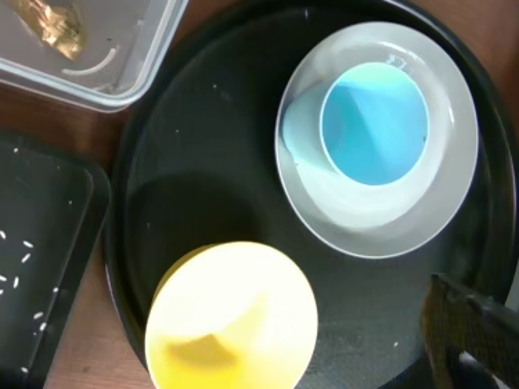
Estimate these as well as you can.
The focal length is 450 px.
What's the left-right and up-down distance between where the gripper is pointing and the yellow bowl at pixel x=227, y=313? To face the yellow bowl at pixel x=227, y=313 head-on, the hand should translate 0.015 m right and 0.195 m down.
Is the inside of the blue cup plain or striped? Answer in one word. Plain
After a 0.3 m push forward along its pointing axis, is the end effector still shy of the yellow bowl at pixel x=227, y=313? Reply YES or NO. NO
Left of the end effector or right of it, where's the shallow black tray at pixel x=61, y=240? To reach the shallow black tray at pixel x=61, y=240, the hand has to go left.
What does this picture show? It shows a top-down view of colourful cups and a pale bowl on a round black tray, with a clear container and another black tray beside it.
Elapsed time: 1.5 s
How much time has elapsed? The elapsed time is 1.5 s.
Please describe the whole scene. A round black tray sits on a brown wooden surface, holding a yellow cup and a light blue cup that rests in a pale bowl. A clear plastic container with something shiny and gold in it is at the top left, and a black tray with small white bits is at the left. Part of a dark object, probably the gripper, shows at the lower right.
